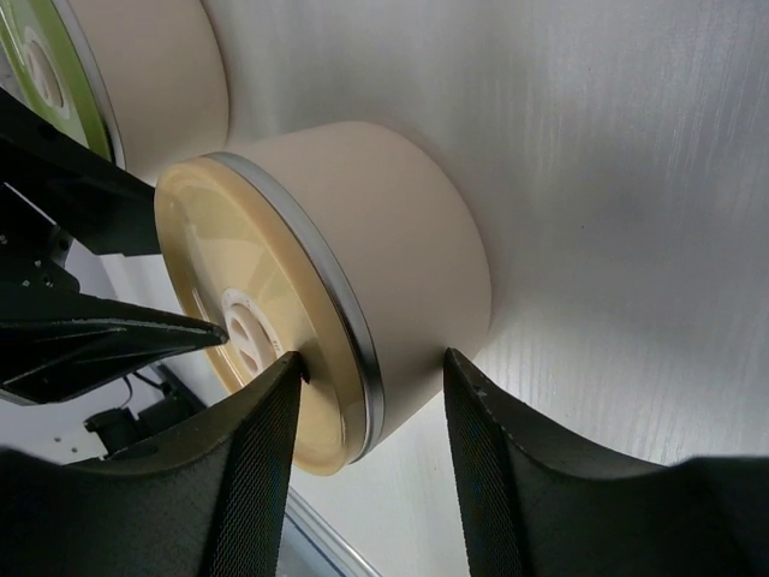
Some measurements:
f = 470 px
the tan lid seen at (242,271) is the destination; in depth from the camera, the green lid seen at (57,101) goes closer
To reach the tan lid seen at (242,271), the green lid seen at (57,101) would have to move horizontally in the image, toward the right.
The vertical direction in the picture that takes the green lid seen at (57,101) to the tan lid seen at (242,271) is down.
